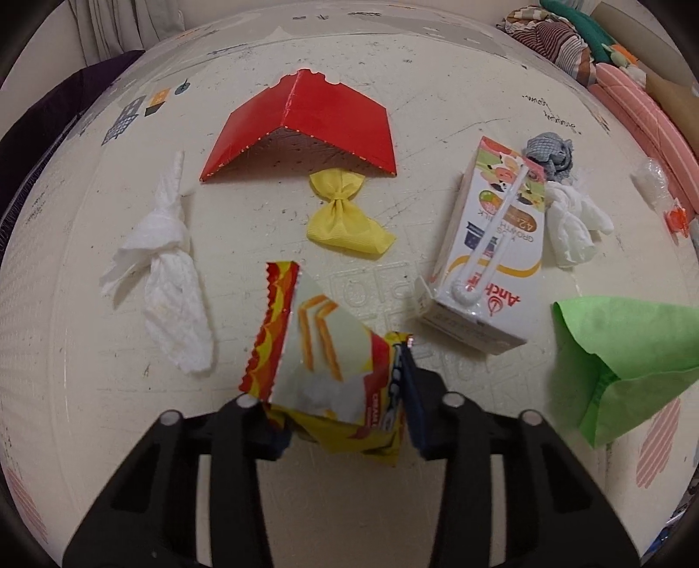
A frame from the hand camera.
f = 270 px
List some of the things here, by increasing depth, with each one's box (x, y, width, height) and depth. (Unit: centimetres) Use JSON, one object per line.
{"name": "white drink carton", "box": [416, 137, 129, 217], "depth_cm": 10.0}
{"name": "white crumpled tissue", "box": [100, 152, 113, 221], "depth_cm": 11.7}
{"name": "white crumpled tissue", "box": [545, 181, 69, 86], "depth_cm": 13.6}
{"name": "yellow fabric bow", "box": [307, 168, 88, 86], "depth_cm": 14.4}
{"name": "red folded cardboard", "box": [200, 69, 197, 113], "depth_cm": 15.4}
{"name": "gray crumpled cloth", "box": [524, 132, 49, 51], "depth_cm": 16.8}

